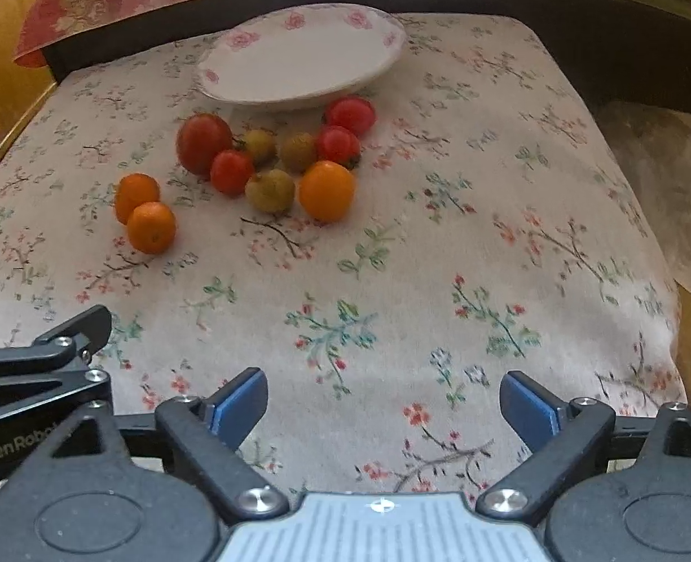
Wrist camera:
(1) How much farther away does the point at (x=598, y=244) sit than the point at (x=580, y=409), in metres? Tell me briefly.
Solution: The point at (x=598, y=244) is 0.130 m farther back.
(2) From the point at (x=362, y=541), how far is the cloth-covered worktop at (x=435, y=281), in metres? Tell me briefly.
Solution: Close to 0.179 m.
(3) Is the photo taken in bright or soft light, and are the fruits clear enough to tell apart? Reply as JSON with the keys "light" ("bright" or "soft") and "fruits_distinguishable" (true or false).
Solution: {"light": "soft", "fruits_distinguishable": true}
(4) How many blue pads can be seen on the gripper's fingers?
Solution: Two blue pads can be seen on the gripper's fingers.
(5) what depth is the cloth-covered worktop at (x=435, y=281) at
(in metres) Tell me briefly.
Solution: It's roughly 0.218 m from the lens.
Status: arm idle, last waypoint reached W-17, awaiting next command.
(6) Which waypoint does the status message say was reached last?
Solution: The last waypoint reached was W-17.
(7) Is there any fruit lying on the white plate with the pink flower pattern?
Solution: No, the plate is empty.
